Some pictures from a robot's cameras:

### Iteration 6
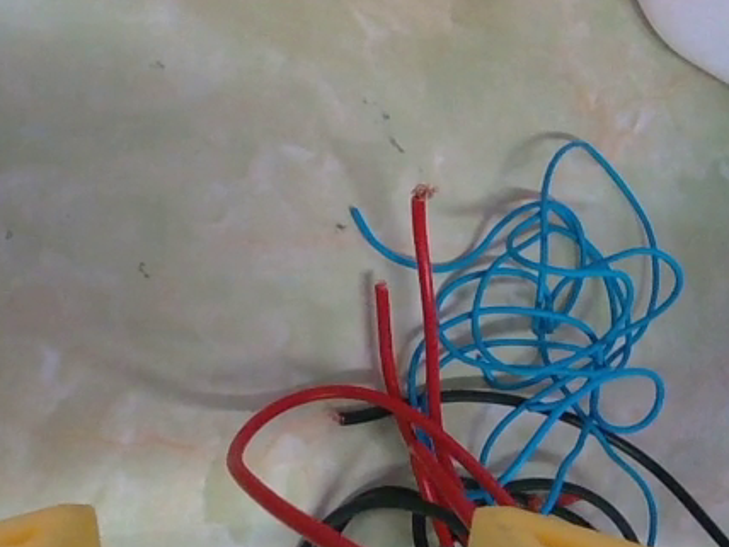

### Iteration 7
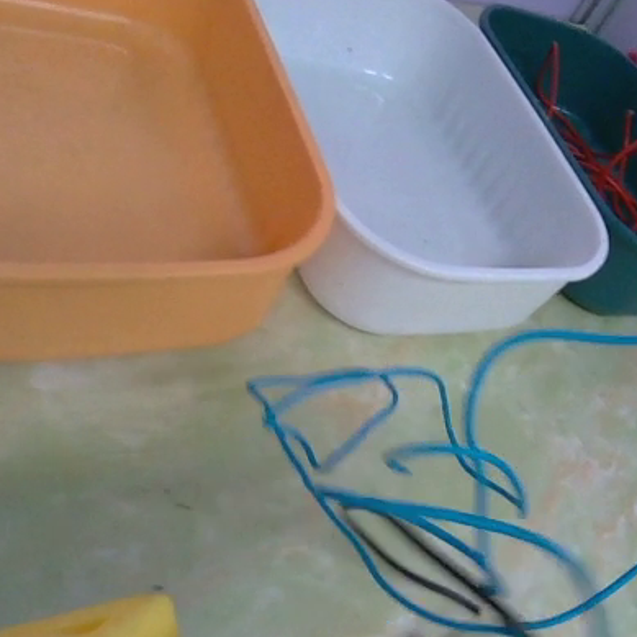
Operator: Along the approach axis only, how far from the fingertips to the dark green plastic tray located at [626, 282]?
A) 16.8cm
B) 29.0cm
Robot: B) 29.0cm

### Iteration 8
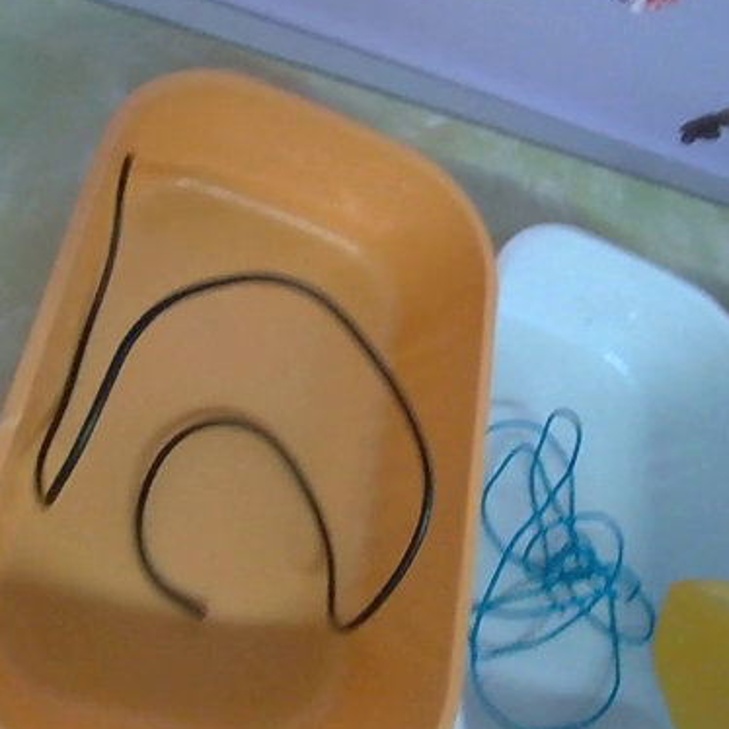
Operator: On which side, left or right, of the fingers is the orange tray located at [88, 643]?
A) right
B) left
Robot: B) left
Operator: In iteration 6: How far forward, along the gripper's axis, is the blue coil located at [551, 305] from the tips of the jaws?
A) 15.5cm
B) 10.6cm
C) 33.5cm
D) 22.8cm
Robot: B) 10.6cm

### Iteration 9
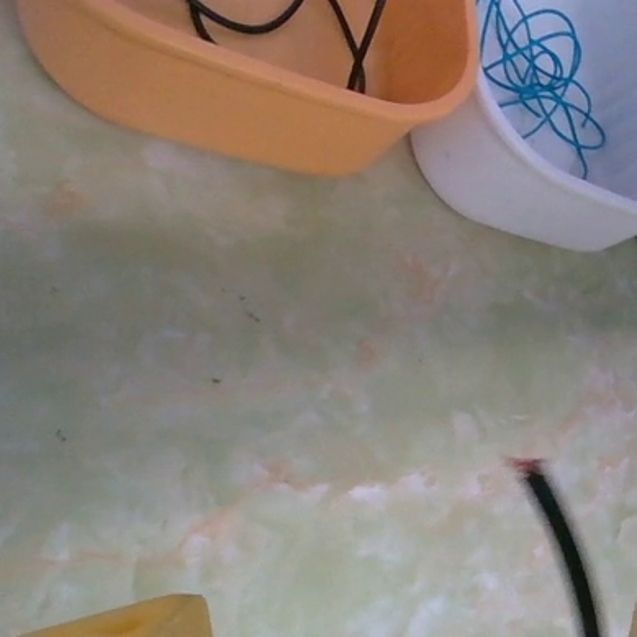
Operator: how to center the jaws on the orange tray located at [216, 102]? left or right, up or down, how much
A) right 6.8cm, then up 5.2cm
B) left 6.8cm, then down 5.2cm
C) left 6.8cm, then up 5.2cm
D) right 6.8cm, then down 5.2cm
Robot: C) left 6.8cm, then up 5.2cm
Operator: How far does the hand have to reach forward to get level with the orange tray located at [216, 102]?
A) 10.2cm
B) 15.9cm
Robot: B) 15.9cm

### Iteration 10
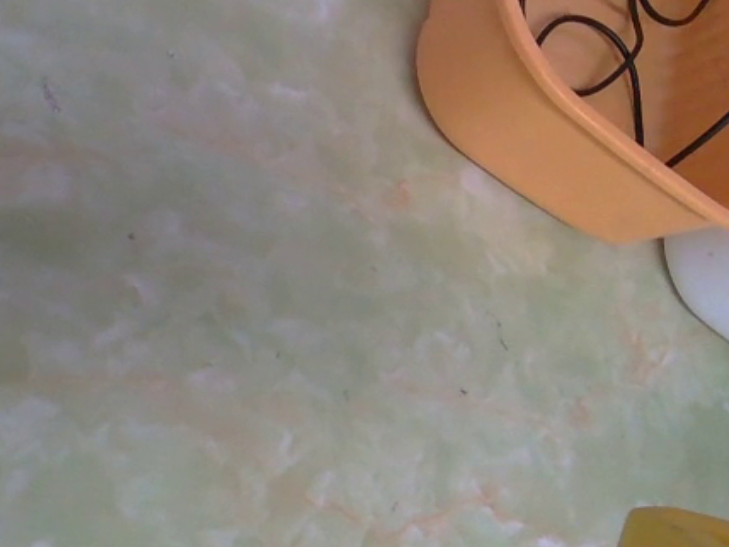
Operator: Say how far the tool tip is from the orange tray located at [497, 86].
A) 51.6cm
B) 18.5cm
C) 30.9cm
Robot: B) 18.5cm
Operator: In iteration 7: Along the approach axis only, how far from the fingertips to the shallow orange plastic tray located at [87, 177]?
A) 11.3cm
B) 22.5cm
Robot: B) 22.5cm
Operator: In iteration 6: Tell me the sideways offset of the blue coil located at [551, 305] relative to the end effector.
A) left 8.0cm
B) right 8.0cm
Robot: B) right 8.0cm
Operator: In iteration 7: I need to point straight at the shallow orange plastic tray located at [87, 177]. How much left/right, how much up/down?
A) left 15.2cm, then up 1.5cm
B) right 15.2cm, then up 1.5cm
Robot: A) left 15.2cm, then up 1.5cm
